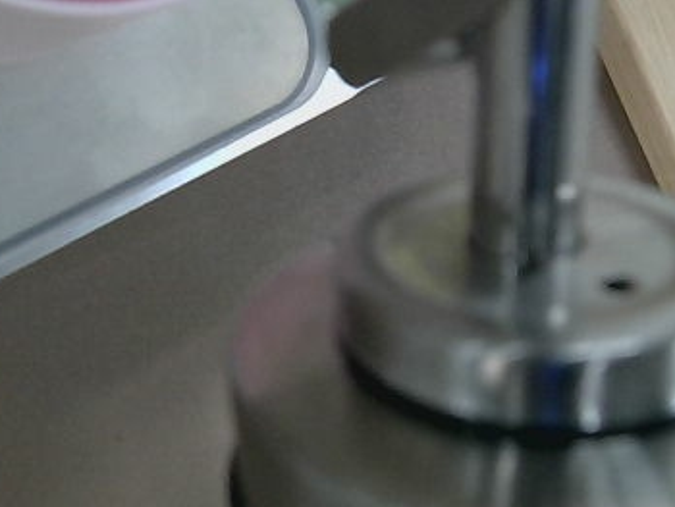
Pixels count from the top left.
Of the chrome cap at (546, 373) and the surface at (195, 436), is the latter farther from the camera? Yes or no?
Yes.
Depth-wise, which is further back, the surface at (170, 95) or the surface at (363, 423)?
Of the surface at (170, 95) and the surface at (363, 423), the one farther from the camera is the surface at (170, 95).
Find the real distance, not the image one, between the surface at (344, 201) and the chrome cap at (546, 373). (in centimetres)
The distance separating the surface at (344, 201) and the chrome cap at (546, 373) is roughly 15.9 cm.
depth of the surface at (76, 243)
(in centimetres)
The camera sees the surface at (76, 243) at a depth of 24.5 cm.
